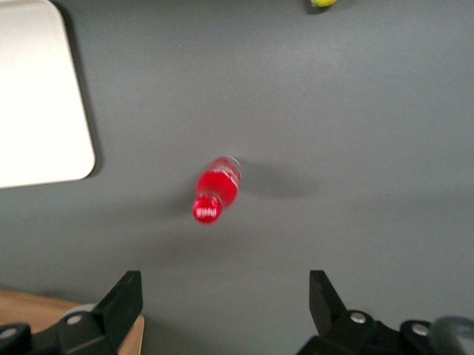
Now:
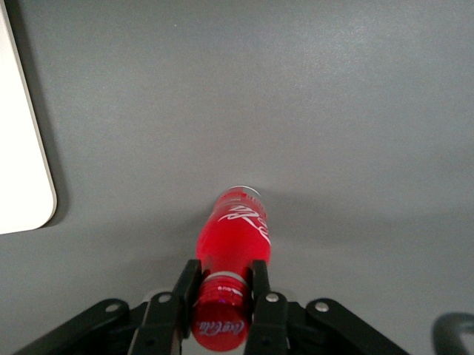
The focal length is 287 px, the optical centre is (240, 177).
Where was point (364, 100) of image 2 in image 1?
[302, 102]
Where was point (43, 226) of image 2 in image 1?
[85, 178]
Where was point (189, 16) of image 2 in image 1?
[189, 39]
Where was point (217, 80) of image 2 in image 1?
[206, 84]
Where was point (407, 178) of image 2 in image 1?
[328, 154]
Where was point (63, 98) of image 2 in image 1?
[101, 90]
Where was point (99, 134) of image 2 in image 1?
[125, 116]
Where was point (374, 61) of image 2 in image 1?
[309, 76]
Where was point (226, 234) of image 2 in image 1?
[206, 177]
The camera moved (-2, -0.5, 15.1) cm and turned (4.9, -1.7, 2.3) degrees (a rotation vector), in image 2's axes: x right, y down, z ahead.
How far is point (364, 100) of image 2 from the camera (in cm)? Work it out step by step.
Same point in image 1: (302, 102)
Lens distortion: small
Without the rotation = (302, 102) rotated by (-4.9, 1.7, -2.3) degrees = (307, 125)
Parallax in x = 307 - 364 = -57 px
Pixels from centre = 307 - 240 = 67 px
Depth = (focal length × move right - pixels from centre × move ahead) / parallax = (287 × (-2) - 67 × 15.1) / (-57) = (-574 - 1011.7) / (-57) = -1585.7 / (-57) = 27.8 cm
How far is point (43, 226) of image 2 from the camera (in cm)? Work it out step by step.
Same point in image 1: (85, 178)
Lens distortion: small
Without the rotation = (85, 178) rotated by (-4.9, 1.7, -2.3) degrees = (96, 208)
Parallax in x = 96 - 43 = 53 px
Pixels from centre = 96 - 240 = -144 px
Depth = (focal length × move right - pixels from centre × move ahead) / parallax = (287 × (-2) - (-144) × 15.1) / 53 = (-574 - (-2174.4)) / 53 = 1600.4 / 53 = 30.2 cm
